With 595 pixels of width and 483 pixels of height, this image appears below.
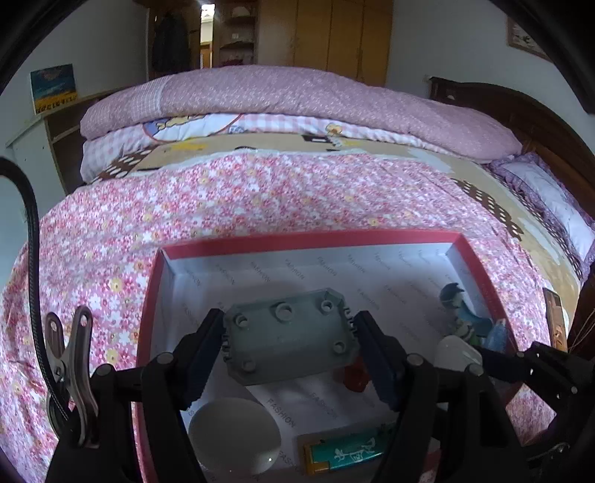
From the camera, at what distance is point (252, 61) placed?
1.942m

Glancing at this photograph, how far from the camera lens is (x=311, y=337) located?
0.356 feet

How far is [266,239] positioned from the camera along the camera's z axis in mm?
160

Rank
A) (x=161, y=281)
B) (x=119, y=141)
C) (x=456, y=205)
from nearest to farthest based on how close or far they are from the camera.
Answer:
(x=161, y=281), (x=456, y=205), (x=119, y=141)

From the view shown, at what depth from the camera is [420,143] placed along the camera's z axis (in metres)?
0.636

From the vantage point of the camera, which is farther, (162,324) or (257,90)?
(257,90)

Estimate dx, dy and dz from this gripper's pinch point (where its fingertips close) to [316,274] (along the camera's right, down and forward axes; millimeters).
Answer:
(23, -19, 47)

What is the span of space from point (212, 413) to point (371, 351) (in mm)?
74

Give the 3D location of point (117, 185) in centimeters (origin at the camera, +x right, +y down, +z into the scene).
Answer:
(-26.6, -10.8, 27.2)

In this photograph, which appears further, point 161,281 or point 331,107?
point 331,107

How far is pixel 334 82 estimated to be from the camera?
0.538m

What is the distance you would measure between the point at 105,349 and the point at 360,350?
0.174 meters

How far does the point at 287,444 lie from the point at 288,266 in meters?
0.129

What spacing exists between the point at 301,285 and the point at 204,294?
72mm

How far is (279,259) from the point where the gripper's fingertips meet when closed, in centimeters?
5.3

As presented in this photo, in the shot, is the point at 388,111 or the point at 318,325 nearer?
the point at 318,325

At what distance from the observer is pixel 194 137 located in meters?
0.511

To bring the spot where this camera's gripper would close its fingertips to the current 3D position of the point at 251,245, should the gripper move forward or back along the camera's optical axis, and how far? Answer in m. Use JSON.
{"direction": "forward", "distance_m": 0.030}

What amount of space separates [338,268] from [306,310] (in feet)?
0.247

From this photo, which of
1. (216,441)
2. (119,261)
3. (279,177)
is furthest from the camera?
(279,177)

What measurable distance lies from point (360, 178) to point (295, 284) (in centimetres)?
25.3

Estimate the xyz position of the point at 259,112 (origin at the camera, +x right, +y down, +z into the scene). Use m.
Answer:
(-0.076, -0.375, 0.517)

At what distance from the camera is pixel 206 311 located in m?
0.149

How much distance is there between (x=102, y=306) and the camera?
0.137 meters

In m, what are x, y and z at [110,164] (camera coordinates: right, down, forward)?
(-0.485, -0.246, 0.448)

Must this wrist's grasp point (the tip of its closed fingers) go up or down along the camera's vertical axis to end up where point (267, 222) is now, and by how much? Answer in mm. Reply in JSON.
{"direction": "up", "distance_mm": 68}

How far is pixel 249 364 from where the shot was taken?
99 mm
